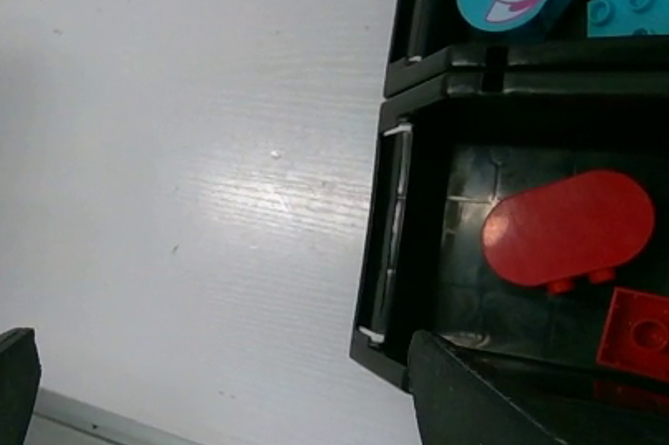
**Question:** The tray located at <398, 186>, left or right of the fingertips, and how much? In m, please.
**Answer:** right: 0.070 meters

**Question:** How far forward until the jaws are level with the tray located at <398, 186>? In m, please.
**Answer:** 0.124 meters

